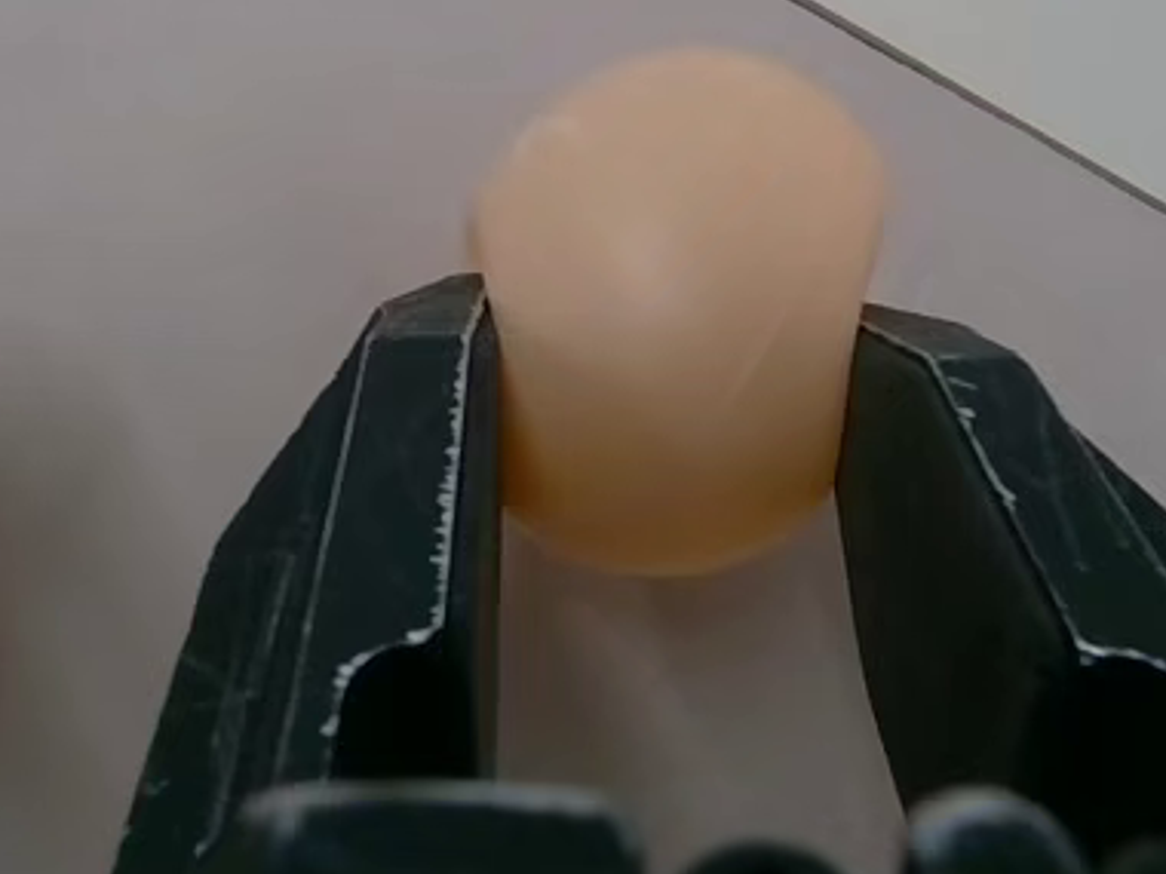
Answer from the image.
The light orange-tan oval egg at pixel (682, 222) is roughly 0.026 meters across.
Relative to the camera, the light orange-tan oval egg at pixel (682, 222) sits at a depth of 0.086 meters.
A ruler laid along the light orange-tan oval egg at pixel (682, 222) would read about 0.042 meters.
